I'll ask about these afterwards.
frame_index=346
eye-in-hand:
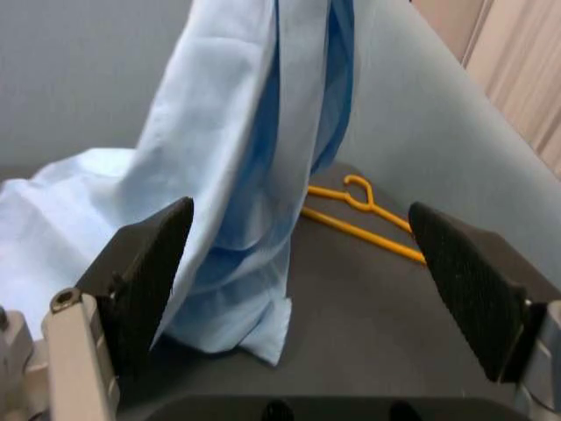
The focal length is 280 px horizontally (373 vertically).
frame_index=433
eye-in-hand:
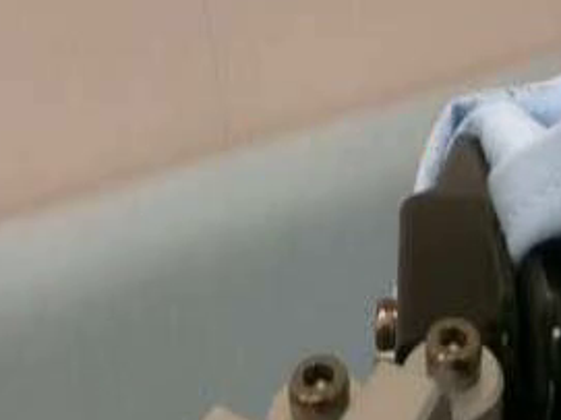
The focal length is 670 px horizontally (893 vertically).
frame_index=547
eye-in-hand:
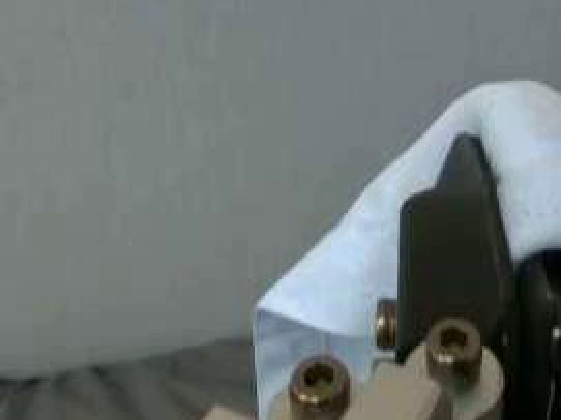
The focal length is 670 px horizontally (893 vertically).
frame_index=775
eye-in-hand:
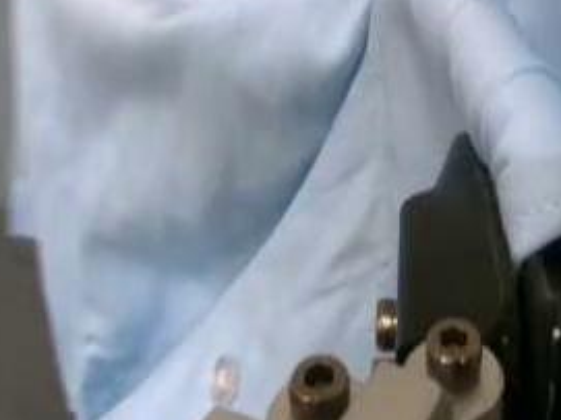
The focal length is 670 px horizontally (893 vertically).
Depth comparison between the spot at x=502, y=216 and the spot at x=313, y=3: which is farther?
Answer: The spot at x=313, y=3.
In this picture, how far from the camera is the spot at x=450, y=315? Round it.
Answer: 10cm.
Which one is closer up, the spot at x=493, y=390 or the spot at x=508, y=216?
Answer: The spot at x=493, y=390.
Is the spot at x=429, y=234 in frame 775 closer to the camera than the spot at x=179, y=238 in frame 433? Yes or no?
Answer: Yes.
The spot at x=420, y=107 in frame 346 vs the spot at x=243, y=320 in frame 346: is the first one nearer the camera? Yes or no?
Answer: No.
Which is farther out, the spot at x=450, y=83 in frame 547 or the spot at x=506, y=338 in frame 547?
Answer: The spot at x=450, y=83 in frame 547.
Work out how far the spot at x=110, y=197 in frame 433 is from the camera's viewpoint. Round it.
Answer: 64cm.
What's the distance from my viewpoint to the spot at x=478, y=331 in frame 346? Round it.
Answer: 9cm.
